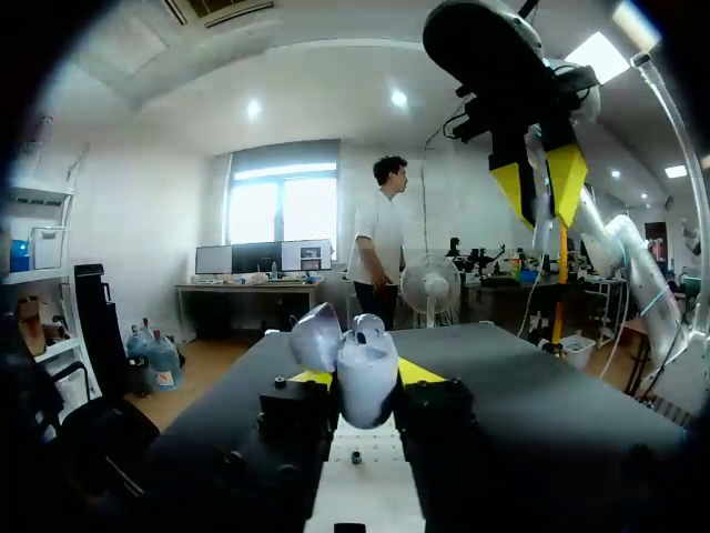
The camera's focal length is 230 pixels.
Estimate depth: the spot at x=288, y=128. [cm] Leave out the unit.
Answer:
228.6
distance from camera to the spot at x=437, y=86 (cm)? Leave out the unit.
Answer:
162.8
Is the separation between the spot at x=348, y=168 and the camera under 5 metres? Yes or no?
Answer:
Yes.
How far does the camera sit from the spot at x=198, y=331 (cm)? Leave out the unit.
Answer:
240.0
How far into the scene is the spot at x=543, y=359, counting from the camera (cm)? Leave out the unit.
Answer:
36.0
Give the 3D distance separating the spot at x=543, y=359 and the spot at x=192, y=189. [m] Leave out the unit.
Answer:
3.456
